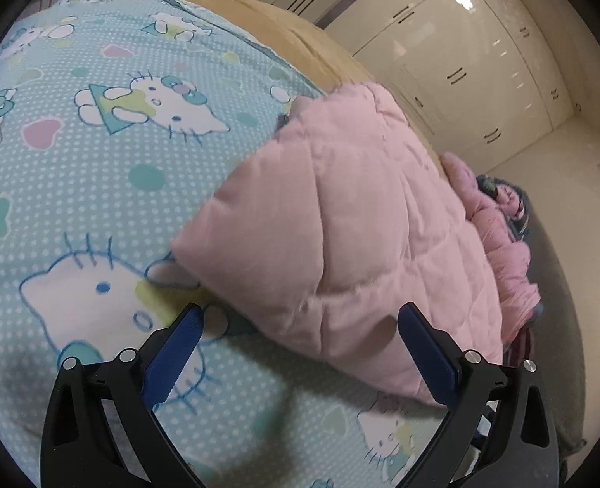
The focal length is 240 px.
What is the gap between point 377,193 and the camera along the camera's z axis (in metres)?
0.11

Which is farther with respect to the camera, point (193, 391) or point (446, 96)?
point (446, 96)

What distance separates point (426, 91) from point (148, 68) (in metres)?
2.56

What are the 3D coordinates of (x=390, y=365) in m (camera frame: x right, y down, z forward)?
(0.051, 0.069, 0.116)

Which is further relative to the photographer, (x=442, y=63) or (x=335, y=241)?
(x=442, y=63)

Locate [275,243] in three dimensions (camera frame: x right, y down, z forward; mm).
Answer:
(-9, 0, 91)

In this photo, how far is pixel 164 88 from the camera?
145mm

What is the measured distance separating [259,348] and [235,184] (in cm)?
8.9

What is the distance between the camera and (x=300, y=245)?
9.3 centimetres

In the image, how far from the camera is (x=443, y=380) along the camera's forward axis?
0.06 m

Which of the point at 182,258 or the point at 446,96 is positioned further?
the point at 446,96

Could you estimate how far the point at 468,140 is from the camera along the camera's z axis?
1.98 metres

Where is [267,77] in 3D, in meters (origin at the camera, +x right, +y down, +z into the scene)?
(-0.042, -0.216, 0.253)

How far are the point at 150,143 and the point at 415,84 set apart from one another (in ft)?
8.41

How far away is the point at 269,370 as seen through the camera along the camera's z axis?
0.12 meters

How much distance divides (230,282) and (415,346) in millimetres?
83

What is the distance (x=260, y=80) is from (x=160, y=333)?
0.937 feet

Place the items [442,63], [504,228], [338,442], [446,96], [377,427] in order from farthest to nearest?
1. [446,96]
2. [442,63]
3. [504,228]
4. [377,427]
5. [338,442]

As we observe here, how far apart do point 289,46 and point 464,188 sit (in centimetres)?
129.3

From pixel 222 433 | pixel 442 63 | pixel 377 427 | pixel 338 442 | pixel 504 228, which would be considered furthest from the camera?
pixel 442 63

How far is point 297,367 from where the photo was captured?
133mm

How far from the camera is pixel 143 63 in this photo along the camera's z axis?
0.13 m

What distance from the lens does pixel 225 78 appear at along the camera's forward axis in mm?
201
